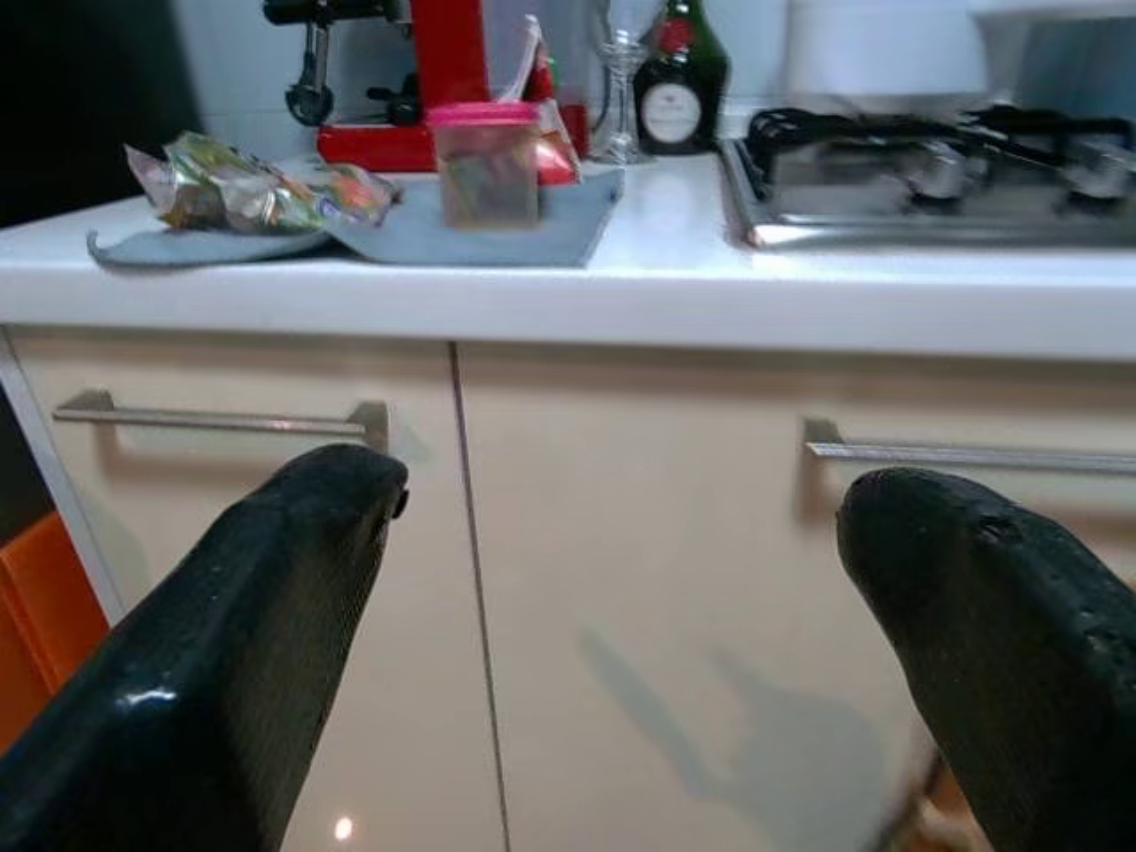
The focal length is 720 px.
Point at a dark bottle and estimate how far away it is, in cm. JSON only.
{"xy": [680, 80], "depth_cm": 70.8}
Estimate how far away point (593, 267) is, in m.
0.353
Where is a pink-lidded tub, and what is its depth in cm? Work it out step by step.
Location: (483, 141)
Edges: (437, 165), (536, 165)
Size in pixels = 536 - 437 = 99 px
Actual size ~ 5.6 cm
Depth = focal length * actual size / size in pixels = 720 * 5.6 / 99 = 40.7 cm
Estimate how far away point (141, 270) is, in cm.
38.2
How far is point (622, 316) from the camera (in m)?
0.345
